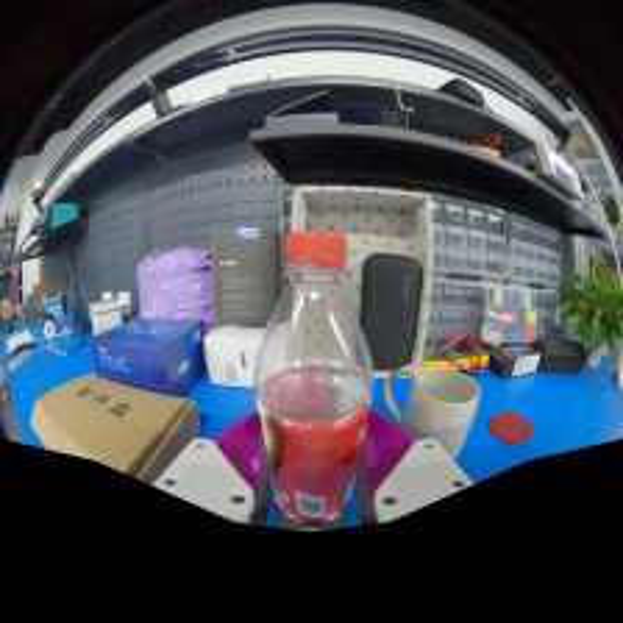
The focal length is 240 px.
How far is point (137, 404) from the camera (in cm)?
21.8
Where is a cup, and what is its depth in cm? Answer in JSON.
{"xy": [443, 404], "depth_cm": 18.2}
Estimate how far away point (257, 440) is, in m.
0.101
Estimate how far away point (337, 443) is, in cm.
9.6
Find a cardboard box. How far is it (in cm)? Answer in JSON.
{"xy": [137, 432], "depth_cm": 17.0}
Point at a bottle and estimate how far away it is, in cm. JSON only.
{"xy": [315, 374], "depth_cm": 9.4}
